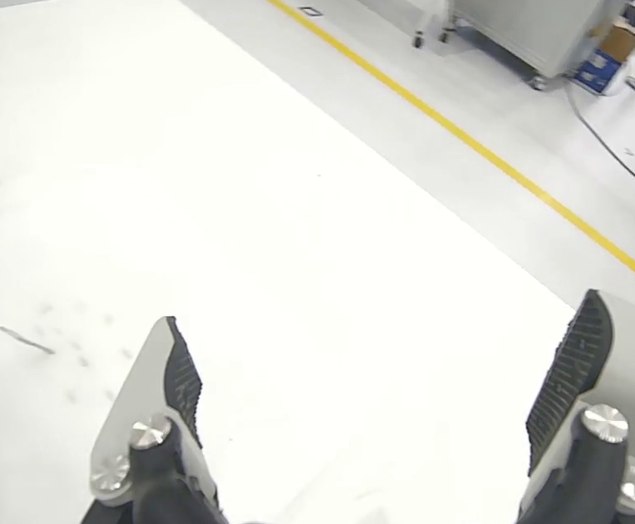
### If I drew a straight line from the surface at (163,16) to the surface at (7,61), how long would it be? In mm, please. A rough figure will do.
207

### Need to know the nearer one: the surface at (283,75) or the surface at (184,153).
surface at (184,153)

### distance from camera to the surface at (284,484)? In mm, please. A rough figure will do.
238

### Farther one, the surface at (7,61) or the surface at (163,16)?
surface at (163,16)

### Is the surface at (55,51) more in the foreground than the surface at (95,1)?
yes

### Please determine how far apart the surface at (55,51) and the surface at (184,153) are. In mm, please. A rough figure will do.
216

